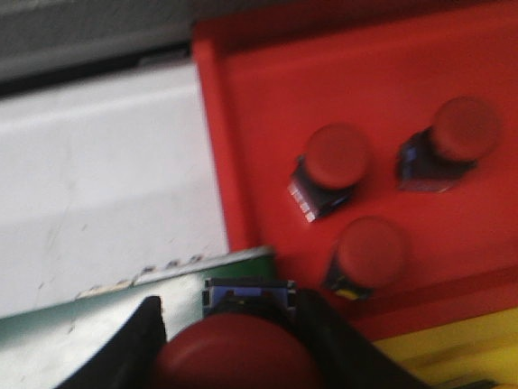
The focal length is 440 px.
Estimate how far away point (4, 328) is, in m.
0.24
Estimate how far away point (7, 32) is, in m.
0.28
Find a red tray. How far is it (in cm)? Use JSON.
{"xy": [238, 81], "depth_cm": 35.3}
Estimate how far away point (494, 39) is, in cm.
35.3
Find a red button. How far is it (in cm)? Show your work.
Pixel: (234, 374)
Endpoints: (155, 373), (319, 373)
Size in pixels = 319 - 155 = 164 px
True size ≈ 3.1 cm
Distance = focal length × true size / size in pixels = 440 × 3.1 / 164 = 8.3 cm
